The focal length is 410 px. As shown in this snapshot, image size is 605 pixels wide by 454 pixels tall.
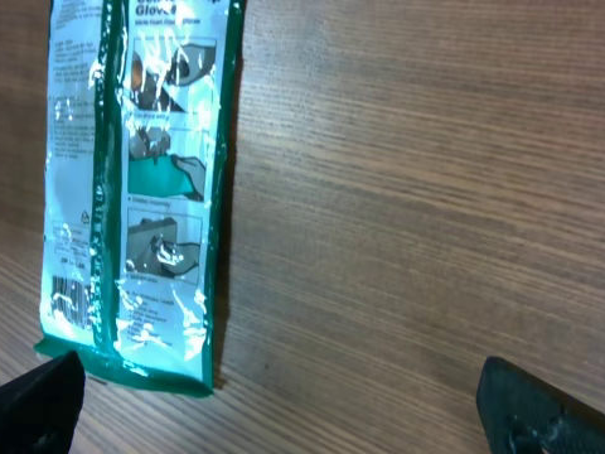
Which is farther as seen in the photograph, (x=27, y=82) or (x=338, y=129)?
(x=27, y=82)

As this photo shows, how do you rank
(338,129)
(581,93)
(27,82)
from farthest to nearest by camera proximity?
(27,82) > (338,129) > (581,93)

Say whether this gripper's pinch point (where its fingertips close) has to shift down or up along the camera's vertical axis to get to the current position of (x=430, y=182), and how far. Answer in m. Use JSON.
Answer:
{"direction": "up", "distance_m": 0.055}

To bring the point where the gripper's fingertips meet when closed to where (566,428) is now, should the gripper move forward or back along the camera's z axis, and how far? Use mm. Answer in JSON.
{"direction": "back", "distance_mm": 26}

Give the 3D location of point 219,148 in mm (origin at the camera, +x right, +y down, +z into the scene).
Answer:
(-45, -42, 218)

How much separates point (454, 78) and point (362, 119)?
0.043m

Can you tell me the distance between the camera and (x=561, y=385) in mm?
178

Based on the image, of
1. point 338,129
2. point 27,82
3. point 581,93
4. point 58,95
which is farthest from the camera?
point 27,82

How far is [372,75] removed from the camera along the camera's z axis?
19.4 cm

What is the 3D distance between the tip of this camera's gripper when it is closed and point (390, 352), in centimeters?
12.2

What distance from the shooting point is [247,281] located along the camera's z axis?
0.229 metres

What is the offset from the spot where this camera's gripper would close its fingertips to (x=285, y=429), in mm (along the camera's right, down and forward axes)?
(-5, 79, 135)

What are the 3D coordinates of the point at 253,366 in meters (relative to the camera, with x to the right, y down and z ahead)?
(-0.028, 0.080, 0.233)

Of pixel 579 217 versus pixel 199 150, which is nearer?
pixel 579 217

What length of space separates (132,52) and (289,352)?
7.38 inches

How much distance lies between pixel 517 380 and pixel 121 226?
0.716 ft

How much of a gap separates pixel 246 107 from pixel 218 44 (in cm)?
3.5

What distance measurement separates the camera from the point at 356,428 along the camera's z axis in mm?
214

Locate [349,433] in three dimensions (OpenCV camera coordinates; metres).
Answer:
(0.025, 0.108, 0.216)

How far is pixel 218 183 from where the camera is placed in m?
0.220

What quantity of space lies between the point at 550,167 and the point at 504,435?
0.125 metres

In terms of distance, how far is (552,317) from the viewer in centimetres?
17.7

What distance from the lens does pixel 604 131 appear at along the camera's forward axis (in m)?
0.165

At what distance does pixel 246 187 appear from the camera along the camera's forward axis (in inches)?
8.79

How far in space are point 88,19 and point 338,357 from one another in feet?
0.782

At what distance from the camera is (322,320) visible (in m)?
0.215

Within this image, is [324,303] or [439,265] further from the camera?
[324,303]
